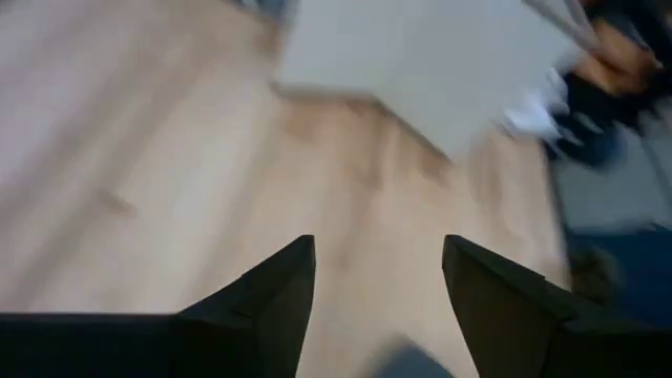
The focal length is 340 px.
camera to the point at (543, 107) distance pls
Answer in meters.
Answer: Approximately 0.576 meters.
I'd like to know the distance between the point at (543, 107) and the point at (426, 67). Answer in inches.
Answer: Roughly 11.8 inches in a straight line.
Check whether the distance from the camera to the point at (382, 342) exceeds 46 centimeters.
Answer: nope
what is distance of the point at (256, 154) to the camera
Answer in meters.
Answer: About 0.363 meters.
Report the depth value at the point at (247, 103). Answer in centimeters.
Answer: Depth: 39.6 centimeters.
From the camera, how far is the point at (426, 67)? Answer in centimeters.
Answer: I'd estimate 40.3 centimeters.
